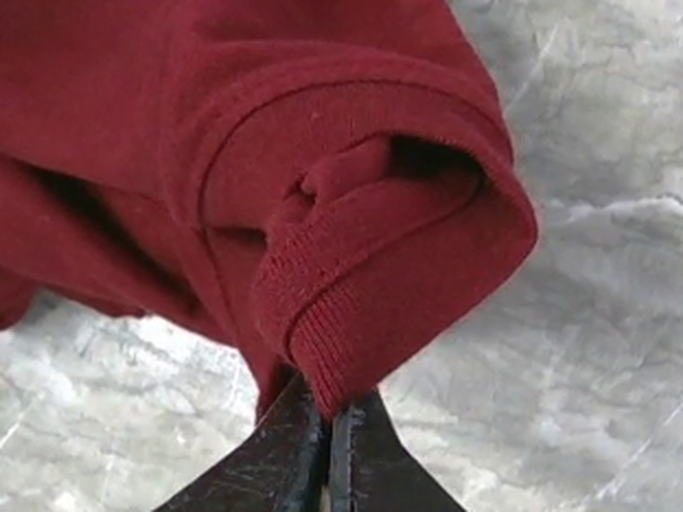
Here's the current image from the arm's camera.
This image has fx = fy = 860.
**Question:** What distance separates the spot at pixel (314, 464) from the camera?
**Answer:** 0.102 m.

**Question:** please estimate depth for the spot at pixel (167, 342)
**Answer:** 0.305 m.

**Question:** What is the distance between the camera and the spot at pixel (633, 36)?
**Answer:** 0.249 m.

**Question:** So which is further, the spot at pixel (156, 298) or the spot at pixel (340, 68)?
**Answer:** The spot at pixel (156, 298).

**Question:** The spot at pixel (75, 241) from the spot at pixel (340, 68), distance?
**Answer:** 0.119 m.

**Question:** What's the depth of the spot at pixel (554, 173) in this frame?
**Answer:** 0.259 m.

